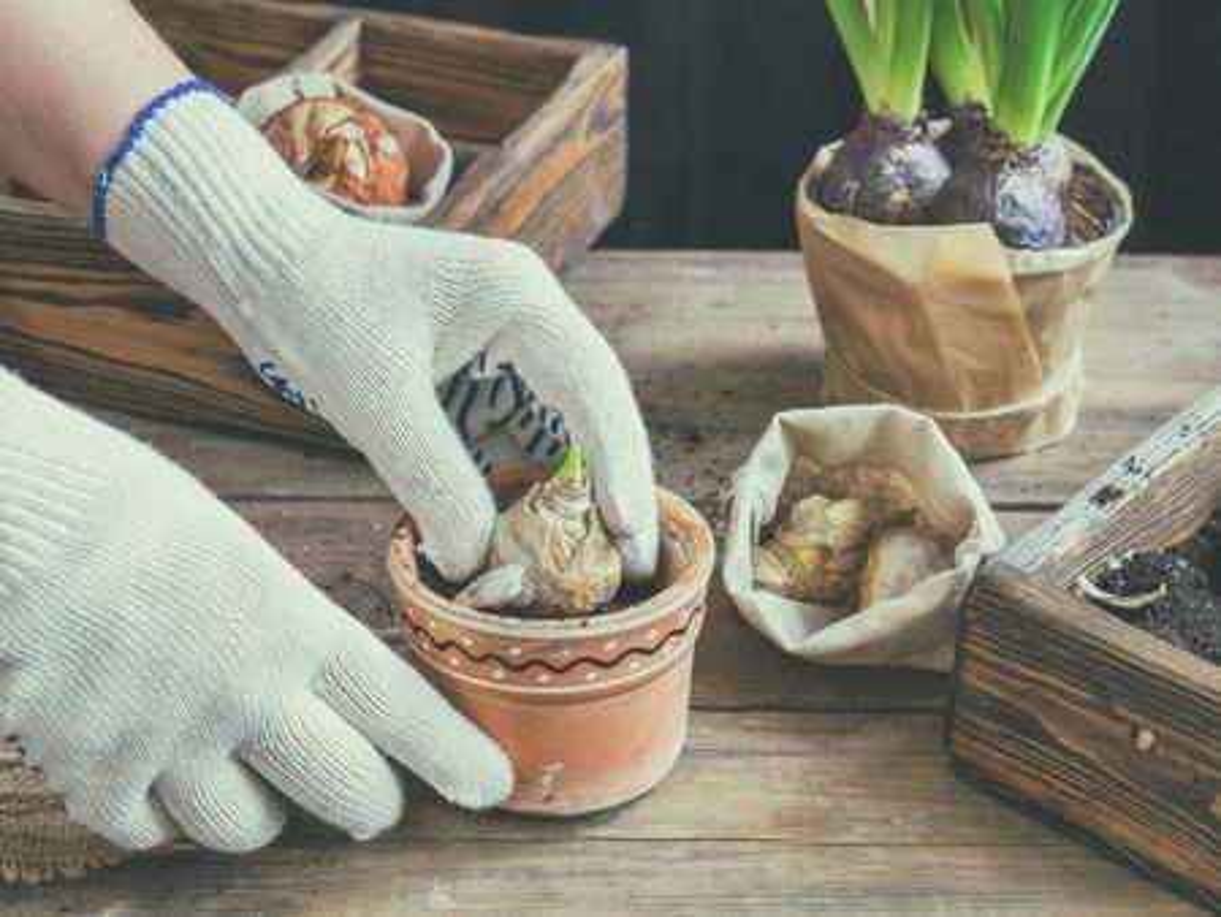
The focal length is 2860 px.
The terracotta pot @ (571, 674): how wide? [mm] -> It measures about 106 mm.
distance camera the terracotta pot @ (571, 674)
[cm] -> Roughly 89.8 cm from the viewpoint.
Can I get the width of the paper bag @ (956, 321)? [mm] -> Probably around 115 mm.
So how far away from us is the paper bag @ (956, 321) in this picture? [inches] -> Somewhere near 42.3 in.
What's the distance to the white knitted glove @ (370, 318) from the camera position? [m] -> I'd say 0.939 m.
